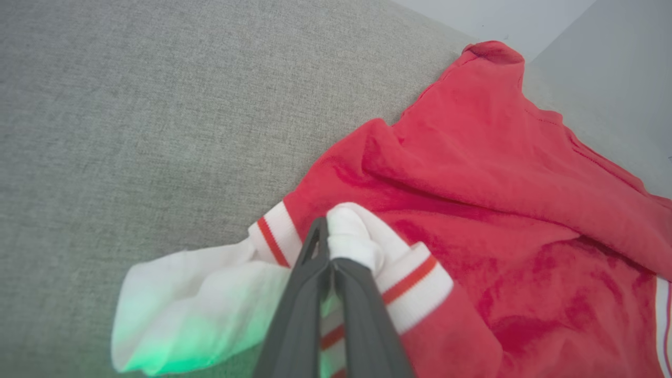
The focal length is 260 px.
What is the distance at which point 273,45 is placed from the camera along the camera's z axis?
16.9 cm

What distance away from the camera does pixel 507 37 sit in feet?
1.725

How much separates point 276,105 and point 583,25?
740mm

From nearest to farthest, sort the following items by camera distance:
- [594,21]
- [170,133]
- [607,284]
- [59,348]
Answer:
1. [59,348]
2. [170,133]
3. [607,284]
4. [594,21]

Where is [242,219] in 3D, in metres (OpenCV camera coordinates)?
(-0.040, 0.017, 0.114)

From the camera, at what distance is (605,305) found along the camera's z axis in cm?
14.6

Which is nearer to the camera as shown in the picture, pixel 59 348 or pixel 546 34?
pixel 59 348

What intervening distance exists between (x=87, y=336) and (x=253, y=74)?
0.141m

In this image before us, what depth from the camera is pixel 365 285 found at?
0.067 meters

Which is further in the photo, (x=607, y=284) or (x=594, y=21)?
(x=594, y=21)

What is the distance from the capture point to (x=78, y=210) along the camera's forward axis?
0.097 m

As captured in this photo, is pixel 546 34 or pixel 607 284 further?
pixel 546 34

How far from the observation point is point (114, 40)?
0.135m

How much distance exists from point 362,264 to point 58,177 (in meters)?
0.124

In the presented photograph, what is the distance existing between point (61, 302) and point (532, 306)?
0.214 meters

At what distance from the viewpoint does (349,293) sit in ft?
0.218

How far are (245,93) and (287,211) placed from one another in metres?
0.076

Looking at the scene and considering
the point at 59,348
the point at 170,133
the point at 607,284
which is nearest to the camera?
the point at 59,348

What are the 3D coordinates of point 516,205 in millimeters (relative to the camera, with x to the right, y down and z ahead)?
(107, 14, 148)

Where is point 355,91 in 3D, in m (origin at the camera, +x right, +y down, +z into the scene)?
(0.014, -0.059, 0.168)

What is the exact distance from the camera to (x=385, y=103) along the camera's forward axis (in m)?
0.171

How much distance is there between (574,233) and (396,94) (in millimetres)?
149

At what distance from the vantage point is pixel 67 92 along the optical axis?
0.115m
